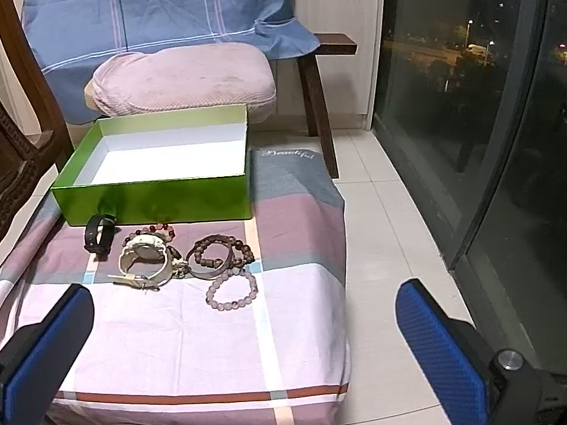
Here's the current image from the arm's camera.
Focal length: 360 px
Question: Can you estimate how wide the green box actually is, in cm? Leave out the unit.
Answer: 29.6

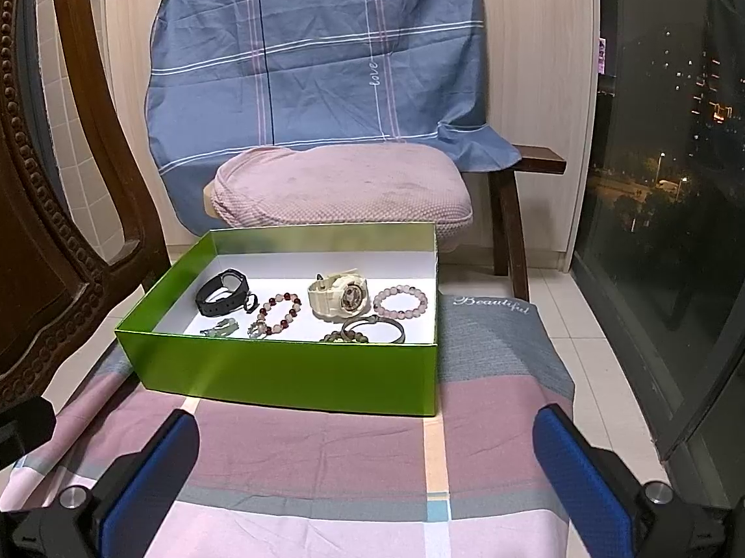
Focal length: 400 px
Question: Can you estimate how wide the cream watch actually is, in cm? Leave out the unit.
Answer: 6.1

